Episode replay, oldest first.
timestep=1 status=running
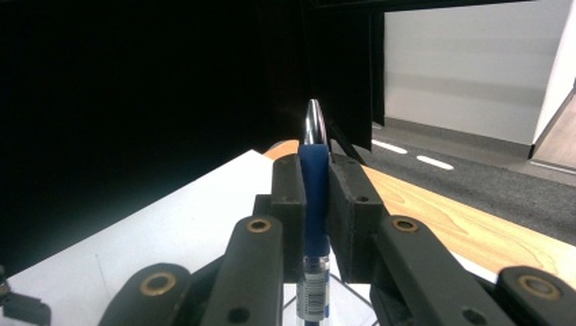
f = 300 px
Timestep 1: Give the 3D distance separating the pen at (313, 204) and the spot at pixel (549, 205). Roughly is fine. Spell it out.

One hundred forty-six centimetres

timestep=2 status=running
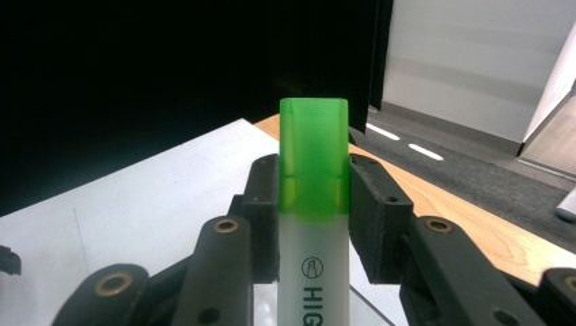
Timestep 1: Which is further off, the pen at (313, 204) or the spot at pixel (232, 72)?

The spot at pixel (232, 72)

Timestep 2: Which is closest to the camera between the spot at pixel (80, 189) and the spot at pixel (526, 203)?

The spot at pixel (80, 189)

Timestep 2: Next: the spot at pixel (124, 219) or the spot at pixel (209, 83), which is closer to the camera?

The spot at pixel (124, 219)

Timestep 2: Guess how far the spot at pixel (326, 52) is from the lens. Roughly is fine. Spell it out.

One hundred thirty centimetres

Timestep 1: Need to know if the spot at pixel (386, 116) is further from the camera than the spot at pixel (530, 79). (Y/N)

Y

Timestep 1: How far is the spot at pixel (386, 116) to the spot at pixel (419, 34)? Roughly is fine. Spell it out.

Fifty-two centimetres

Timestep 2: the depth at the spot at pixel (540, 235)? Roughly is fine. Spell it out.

One hundred five centimetres

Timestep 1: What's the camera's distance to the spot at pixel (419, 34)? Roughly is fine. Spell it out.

One hundred forty-six centimetres

